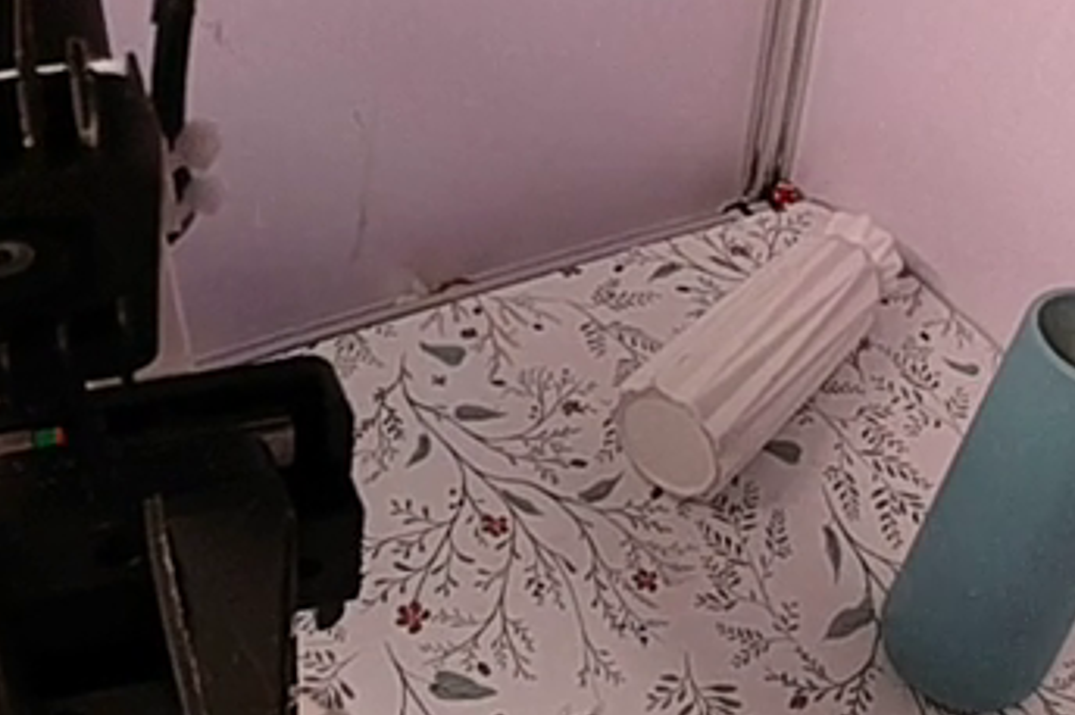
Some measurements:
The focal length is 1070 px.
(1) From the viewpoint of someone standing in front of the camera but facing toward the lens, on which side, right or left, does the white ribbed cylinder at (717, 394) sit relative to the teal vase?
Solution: right
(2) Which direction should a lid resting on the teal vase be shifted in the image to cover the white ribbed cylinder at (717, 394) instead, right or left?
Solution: left
